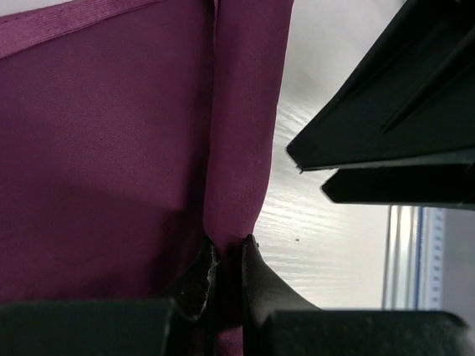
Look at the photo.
Aligning the TCP with the cloth @ [117, 117] requires a shift to the left.
